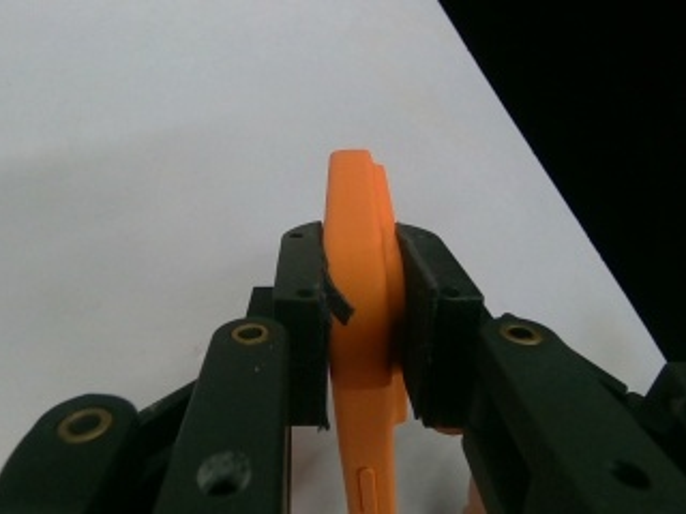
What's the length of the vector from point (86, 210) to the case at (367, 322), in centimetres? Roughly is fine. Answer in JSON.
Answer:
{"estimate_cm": 17}
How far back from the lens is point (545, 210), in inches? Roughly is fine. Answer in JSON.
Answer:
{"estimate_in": 18}
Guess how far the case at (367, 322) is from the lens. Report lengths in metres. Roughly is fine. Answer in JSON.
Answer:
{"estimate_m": 0.09}
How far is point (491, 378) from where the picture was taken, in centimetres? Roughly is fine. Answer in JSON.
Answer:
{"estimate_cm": 7}
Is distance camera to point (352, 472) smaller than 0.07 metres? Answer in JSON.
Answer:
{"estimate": false}
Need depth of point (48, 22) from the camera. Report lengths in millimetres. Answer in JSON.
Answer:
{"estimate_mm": 228}
